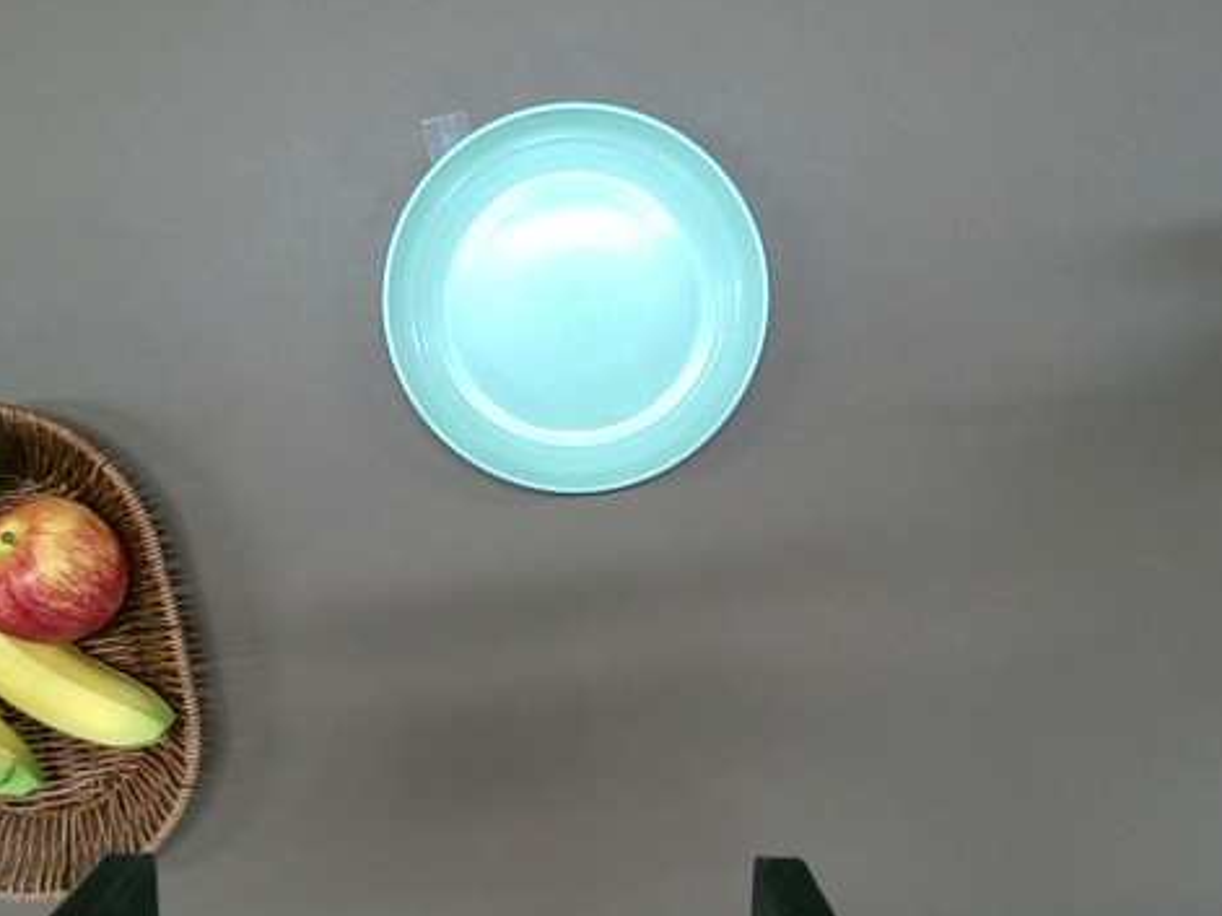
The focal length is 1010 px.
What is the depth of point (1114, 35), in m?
0.514
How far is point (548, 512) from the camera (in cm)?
55.3
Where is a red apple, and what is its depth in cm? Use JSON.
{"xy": [42, 572], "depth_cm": 48.6}
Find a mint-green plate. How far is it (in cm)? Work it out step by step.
Location: (574, 294)
Endpoints: (575, 105), (575, 491)
Span in the image = 491 - 105 = 386 px
Real span ≈ 19.7 cm
Distance from the camera = focal length · real span / span in the image = 1010 · 19.7 / 386 = 51.5 cm
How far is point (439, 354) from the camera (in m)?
0.526
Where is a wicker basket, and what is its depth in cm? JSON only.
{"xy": [107, 800], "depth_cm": 56.5}
